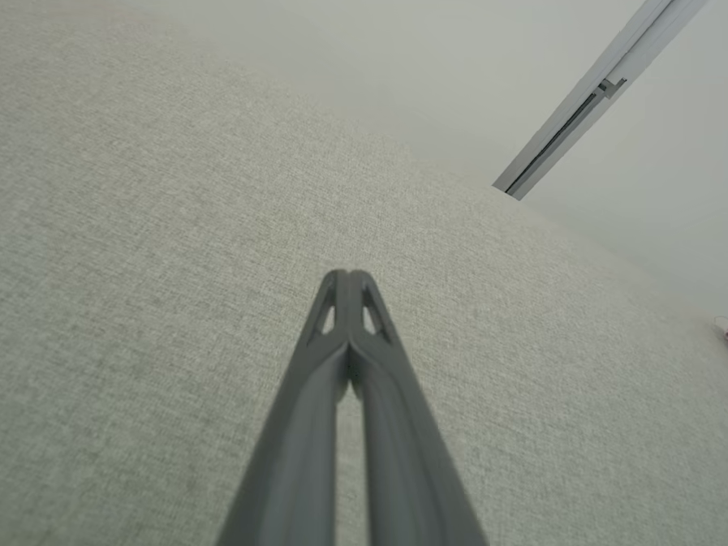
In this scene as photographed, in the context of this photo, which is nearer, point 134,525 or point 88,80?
point 134,525

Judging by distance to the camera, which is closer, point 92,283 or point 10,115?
point 92,283

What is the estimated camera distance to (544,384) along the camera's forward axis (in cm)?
23.1

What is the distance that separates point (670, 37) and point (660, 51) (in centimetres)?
2.1

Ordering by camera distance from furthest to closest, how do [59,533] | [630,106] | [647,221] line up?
[647,221], [630,106], [59,533]

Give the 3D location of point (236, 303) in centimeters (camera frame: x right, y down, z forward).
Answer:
(-5.7, 1.4, 17.7)

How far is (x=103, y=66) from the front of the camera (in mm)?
253

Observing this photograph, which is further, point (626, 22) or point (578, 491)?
point (626, 22)

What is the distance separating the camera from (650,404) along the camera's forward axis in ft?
0.875

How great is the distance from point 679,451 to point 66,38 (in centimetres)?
49.3

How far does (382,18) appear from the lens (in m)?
0.597

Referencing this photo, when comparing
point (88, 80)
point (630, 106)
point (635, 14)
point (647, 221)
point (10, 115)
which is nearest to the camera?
point (10, 115)

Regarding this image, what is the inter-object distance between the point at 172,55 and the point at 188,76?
1.42 inches

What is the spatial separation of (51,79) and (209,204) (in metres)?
0.130

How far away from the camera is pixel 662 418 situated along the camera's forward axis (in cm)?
26.4

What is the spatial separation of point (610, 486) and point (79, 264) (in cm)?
27.3

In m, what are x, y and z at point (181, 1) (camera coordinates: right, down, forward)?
(-0.304, -0.453, 0.625)

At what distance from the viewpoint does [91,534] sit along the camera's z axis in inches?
4.36

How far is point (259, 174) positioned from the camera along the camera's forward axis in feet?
0.799

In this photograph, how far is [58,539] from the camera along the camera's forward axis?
107 millimetres

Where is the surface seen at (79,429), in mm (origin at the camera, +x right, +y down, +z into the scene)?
(-90, 50, 124)

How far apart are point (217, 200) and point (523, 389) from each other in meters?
0.196

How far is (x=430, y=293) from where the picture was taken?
0.782 feet
